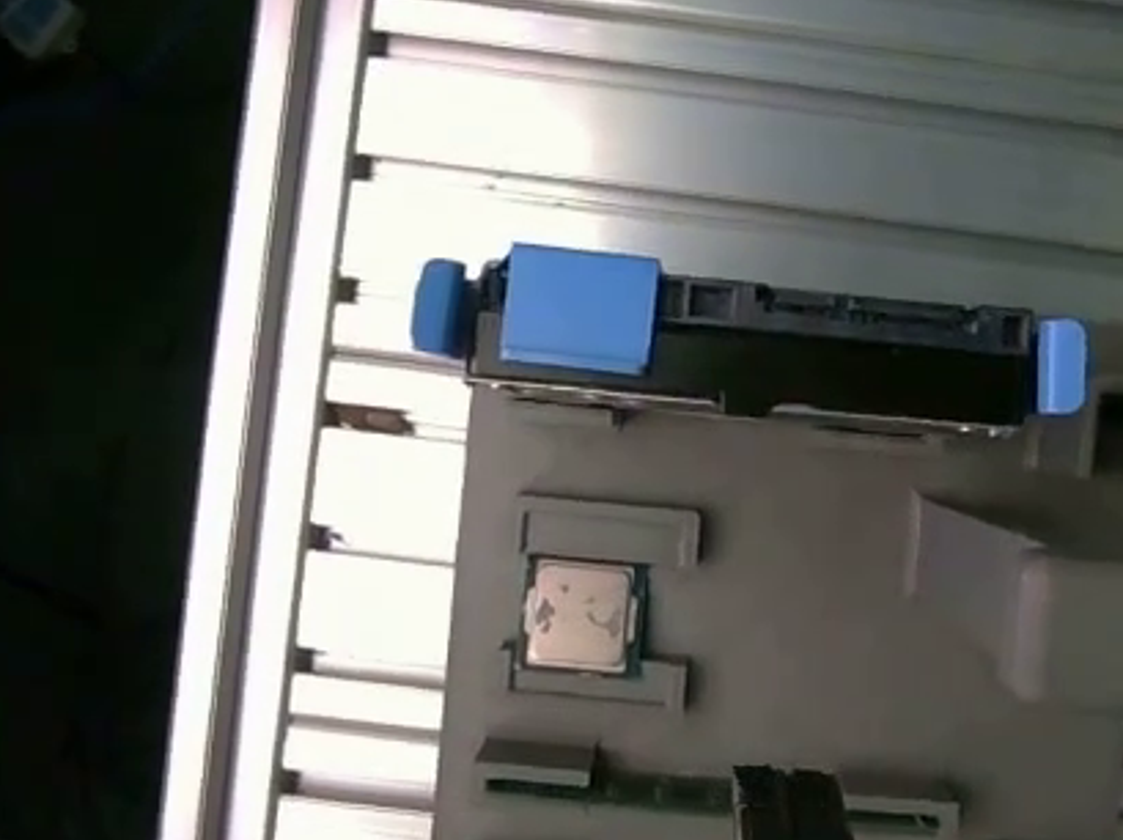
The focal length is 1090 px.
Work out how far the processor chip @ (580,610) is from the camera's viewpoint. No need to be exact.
Looks like 33 centimeters.

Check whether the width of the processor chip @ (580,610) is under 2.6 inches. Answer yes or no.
Yes

